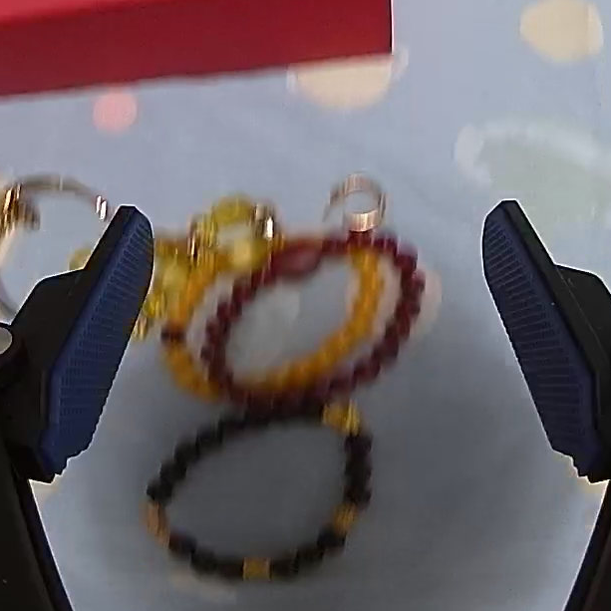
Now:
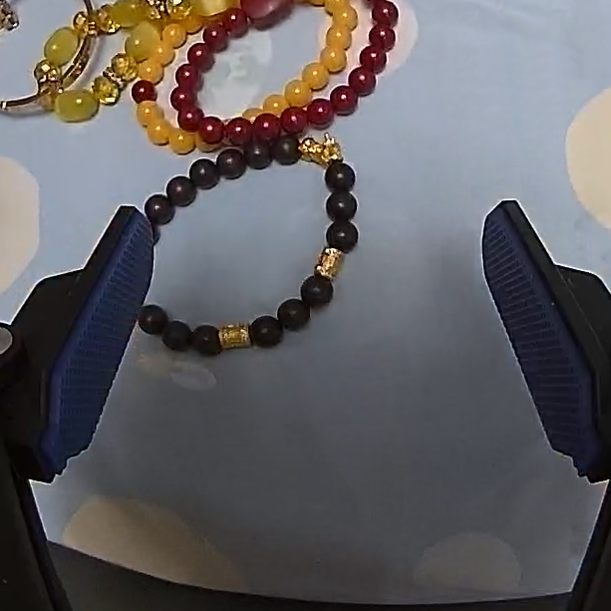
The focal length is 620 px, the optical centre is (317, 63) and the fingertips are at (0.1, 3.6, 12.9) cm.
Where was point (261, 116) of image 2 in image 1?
[287, 378]
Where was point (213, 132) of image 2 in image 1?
[240, 388]
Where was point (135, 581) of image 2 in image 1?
out of view
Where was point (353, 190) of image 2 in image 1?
[370, 453]
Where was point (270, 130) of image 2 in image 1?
[295, 393]
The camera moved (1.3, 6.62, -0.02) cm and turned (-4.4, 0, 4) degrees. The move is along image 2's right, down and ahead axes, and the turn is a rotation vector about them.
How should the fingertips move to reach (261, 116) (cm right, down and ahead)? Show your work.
In image 1: (287, 378)
Lens distortion: too large to triangulate
Estimated depth ≈ 16.9 cm
Right of the camera = (x − centre x) × depth ÷ focal length = (261 − 317) × 16.9 ÷ 620 = -1.5 cm
Down from the camera = (y − centre y) × depth ÷ focal length = (116 − 63) × 16.9 ÷ 620 = 1.4 cm
From the fingertips = (right, down, depth) − fingertips = (-1.5, 1.4, 16.9) − (0.1, 3.6, 12.9) = (-1.6, -2.2, 4.0) cm
Between the fingers? no
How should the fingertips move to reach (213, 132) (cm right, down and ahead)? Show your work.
In image 1: (240, 388)
Lens distortion: too large to triangulate
Estimated depth ≈ 16.8 cm
Right of the camera = (x − centre x) × depth ÷ focal length = (213 − 317) × 16.8 ÷ 620 = -2.8 cm
Down from the camera = (y − centre y) × depth ÷ focal length = (132 − 63) × 16.8 ÷ 620 = 1.9 cm
From the fingertips = (right, down, depth) − fingertips = (-2.8, 1.9, 16.8) − (0.1, 3.6, 12.9) = (-2.9, -1.7, 3.9) cm
Between the fingers? no
